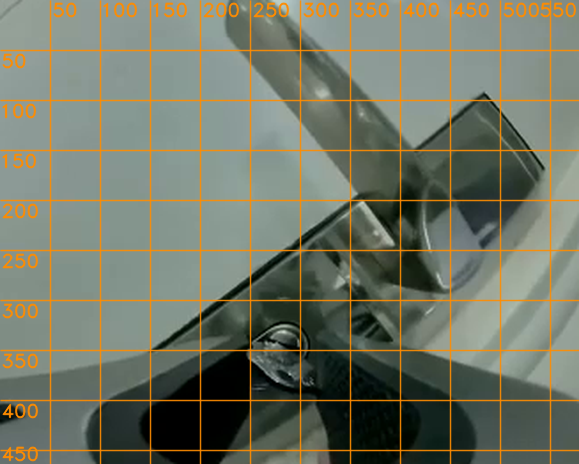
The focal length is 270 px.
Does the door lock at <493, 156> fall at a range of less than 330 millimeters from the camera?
yes

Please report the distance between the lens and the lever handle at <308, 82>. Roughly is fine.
Depth: 79 millimeters.

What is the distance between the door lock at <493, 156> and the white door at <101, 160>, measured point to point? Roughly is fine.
approx 246 millimeters

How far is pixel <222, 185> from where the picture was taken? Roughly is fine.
Maybe 143 millimeters.

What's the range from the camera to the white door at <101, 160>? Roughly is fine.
145 millimeters or so.

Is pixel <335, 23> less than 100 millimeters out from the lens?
no

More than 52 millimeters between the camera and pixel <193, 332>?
yes

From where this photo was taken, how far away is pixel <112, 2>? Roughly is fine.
I'd say 161 millimeters.

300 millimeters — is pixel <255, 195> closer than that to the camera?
yes

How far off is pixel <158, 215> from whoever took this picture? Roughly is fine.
About 141 millimeters.

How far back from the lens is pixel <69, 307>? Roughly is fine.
Roughly 135 millimeters from the viewpoint.

